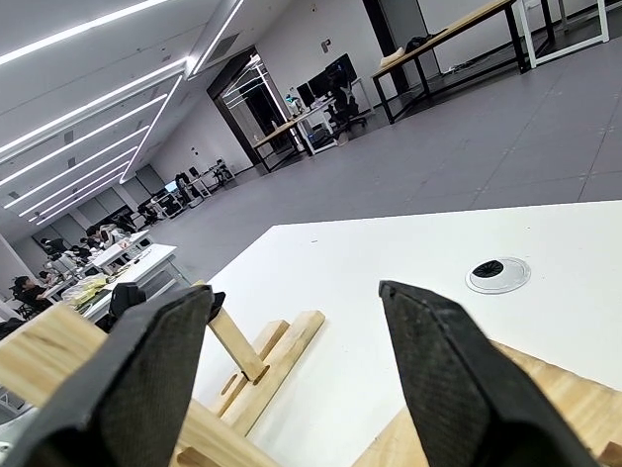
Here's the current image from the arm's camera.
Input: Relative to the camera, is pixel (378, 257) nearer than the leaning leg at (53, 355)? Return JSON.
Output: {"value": false}
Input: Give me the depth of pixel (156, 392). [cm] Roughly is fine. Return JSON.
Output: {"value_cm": 6}
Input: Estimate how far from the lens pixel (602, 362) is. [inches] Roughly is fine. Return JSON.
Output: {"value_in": 8}
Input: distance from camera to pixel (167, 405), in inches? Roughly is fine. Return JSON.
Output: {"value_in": 3}
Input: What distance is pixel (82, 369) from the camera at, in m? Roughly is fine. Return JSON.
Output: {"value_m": 0.06}
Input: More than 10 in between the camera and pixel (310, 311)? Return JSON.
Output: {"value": true}
